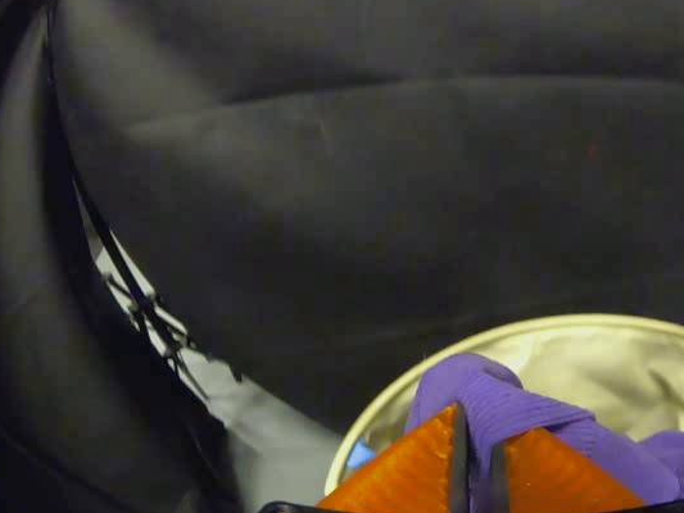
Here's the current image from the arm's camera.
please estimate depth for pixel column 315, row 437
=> roughly 79.9 cm
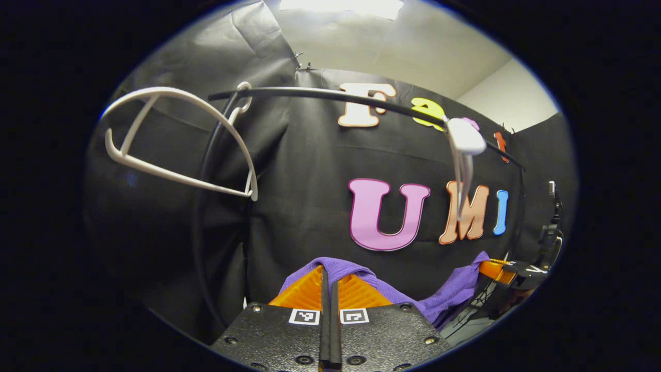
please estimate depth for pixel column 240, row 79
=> roughly 32.8 cm
